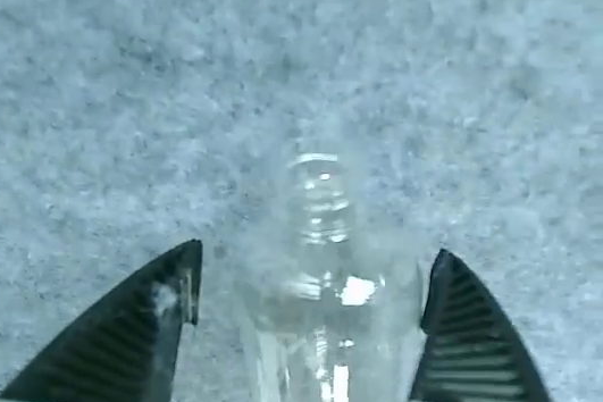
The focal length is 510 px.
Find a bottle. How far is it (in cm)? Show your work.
Location: (326, 308)
Opposite edges: (237, 292), (420, 292)
Apparent size = 420 - 237 = 183 px
Actual size ~ 4.8 cm
Depth = focal length * actual size / apparent size = 510 * 4.8 / 183 = 13.4 cm
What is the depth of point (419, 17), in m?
0.11
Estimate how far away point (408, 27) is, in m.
0.11
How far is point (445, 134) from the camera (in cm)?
11.8
